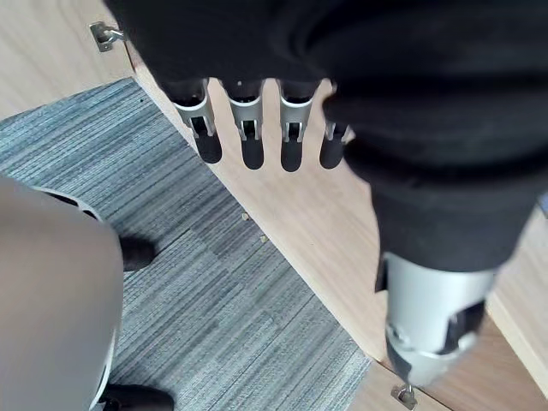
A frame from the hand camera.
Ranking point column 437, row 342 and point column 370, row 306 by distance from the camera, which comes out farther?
point column 370, row 306
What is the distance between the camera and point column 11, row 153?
approximately 483 millimeters
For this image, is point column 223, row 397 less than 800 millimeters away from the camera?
yep
